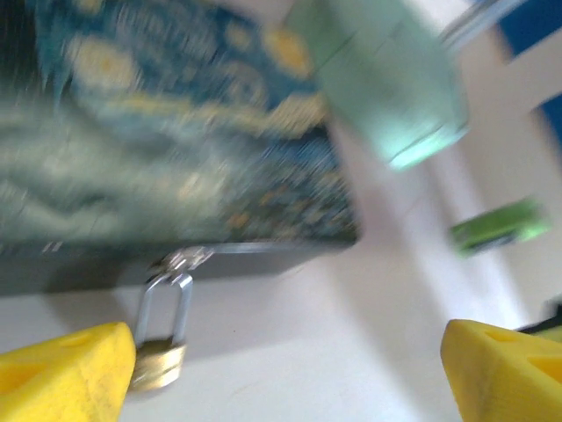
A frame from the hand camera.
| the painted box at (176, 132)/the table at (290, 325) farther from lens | The table |
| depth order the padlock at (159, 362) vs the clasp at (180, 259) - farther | The padlock |
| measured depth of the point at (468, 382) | 82 mm |
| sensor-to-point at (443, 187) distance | 551 mm |
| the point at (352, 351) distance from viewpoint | 300 mm |
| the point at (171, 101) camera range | 177 mm |
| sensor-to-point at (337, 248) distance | 218 mm |
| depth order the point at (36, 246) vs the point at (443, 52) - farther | The point at (443, 52) |
